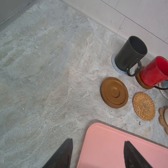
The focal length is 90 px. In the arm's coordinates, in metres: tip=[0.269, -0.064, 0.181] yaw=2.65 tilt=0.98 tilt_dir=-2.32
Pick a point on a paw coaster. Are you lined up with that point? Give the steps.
Paw coaster: at (162, 114)
Where the gripper would land if lowered vertically: (72, 141)
Offset right in the picture ≈ 0.349 m
Offset up in the picture ≈ 0.085 m
Picture right, in the arm's axes = (cos(yaw), sin(yaw)) = (cos(2.65), sin(2.65)) = (-0.882, 0.472)
Picture up, in the arm's axes = (-sin(yaw), cos(yaw)) = (-0.472, -0.882)
Move = offset right · picture right + offset up · picture up = 0.349 · (-0.882, 0.472) + 0.085 · (-0.472, -0.882) = (-0.348, 0.090) m
Target = tip + move = (0.269, -0.064) + (-0.348, 0.090) = (-0.079, 0.026) m
Length of the move = √((-0.348)² + 0.090²) = 0.359 m
Lined up (within 0.02 m)? 0.359 ≥ 0.02, so no
